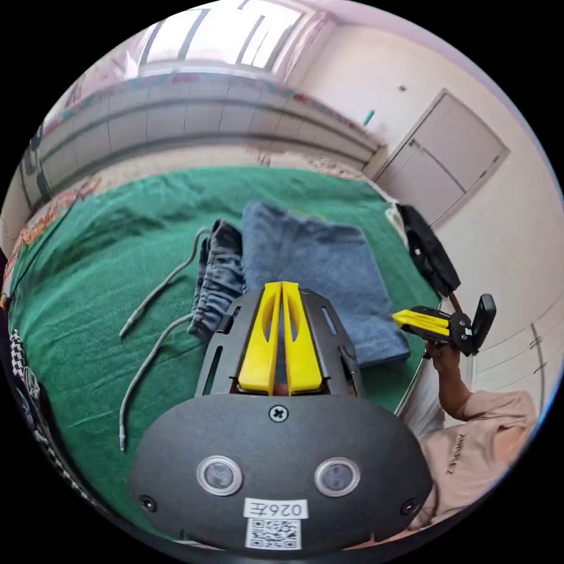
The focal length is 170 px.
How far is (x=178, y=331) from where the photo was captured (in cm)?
19.9

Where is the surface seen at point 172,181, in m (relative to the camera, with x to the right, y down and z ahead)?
(-0.269, -0.255, 0.300)

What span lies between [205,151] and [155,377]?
678 millimetres

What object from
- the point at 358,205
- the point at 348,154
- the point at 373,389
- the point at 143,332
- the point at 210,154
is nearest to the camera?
the point at 143,332

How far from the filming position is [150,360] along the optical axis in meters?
0.165

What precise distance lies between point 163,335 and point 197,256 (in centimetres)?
13.9

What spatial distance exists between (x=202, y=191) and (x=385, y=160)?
2656mm

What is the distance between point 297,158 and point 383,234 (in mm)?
515

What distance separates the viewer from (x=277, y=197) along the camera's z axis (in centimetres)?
41.0

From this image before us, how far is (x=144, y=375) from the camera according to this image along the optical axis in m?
0.155

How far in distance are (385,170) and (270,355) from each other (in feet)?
9.257

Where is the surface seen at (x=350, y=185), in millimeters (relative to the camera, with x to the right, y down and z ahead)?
(314, -471, 653)

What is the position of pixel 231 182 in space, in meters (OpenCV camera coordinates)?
(-0.133, -0.268, 0.365)

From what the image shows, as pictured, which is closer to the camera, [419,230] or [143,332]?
[143,332]

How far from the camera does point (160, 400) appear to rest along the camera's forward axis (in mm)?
149

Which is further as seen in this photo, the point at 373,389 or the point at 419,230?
the point at 419,230

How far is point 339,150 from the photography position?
4.708 ft

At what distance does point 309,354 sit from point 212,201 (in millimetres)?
377

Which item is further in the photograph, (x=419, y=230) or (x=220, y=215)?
(x=419, y=230)

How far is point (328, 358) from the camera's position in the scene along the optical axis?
71 mm

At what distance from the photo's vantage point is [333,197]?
1.767 feet

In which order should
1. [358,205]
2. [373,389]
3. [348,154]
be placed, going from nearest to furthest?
[373,389] < [358,205] < [348,154]

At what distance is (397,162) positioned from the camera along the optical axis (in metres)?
1.574
